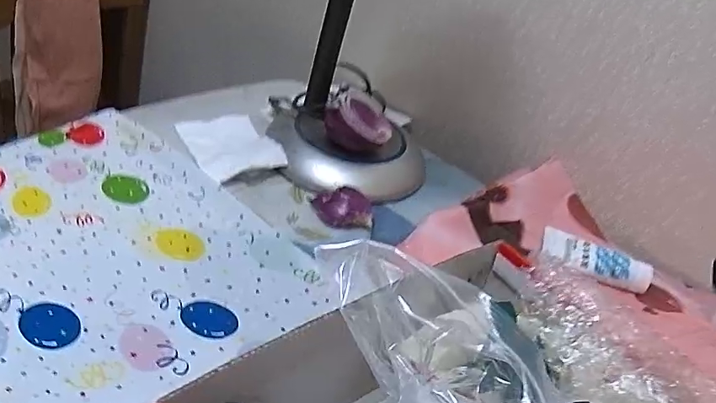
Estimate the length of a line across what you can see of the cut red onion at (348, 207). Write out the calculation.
True size ≈ 5.4 cm
Endpoints: (312, 207), (371, 207)
Size in pixels = 371 - 312 = 59 px
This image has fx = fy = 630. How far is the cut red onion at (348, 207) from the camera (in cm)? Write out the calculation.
Depth = focal length × true size / size in pixels = 630 × 5.4 / 59 = 57.7 cm
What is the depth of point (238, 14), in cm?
87.6
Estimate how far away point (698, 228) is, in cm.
63.5
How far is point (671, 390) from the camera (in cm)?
35.0
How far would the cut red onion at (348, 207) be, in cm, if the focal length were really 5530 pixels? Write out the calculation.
Depth = focal length × true size / size in pixels = 5530 × 5.4 / 59 = 506.1 cm
